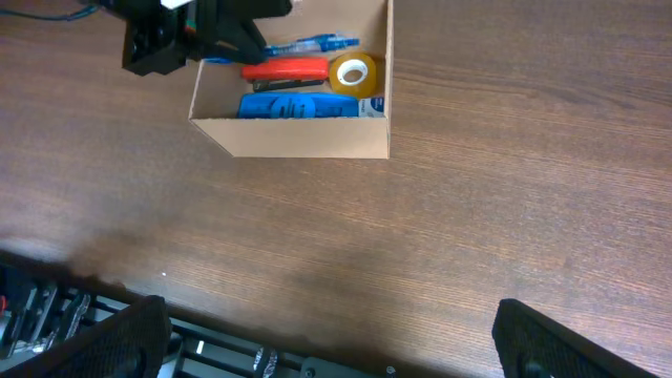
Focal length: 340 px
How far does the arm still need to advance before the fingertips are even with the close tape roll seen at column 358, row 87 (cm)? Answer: 34.4 centimeters forward.
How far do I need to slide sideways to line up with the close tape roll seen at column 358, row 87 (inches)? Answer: Looks like 1.1 inches to the right.
